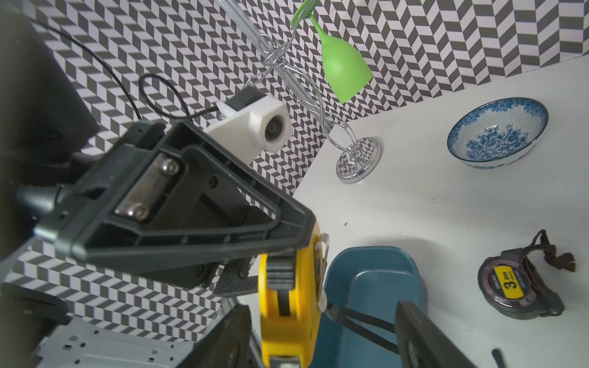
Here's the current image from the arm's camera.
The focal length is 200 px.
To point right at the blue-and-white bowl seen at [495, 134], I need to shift thirty-one centimetres right and one centimetre up.
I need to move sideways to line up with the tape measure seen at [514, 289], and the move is twenty-one centimetres right.
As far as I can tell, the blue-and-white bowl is thirty-five centimetres from the camera.
